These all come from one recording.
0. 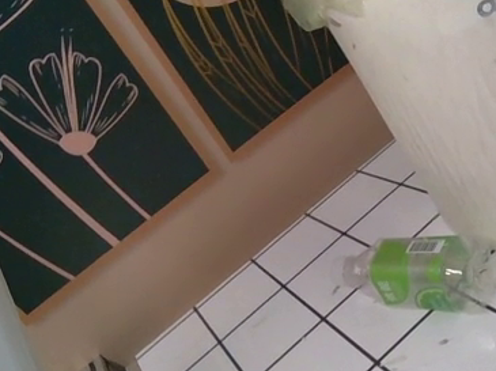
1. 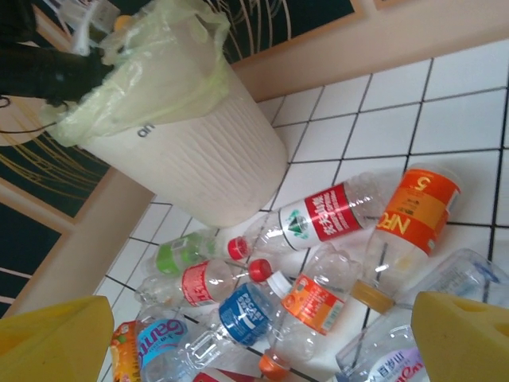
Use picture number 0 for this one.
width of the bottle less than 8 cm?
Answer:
Yes
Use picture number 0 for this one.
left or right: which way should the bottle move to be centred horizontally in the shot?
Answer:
Left
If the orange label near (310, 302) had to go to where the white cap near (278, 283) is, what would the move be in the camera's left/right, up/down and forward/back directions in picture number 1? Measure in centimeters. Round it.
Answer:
Left: 3 cm, up: 1 cm, forward: 5 cm
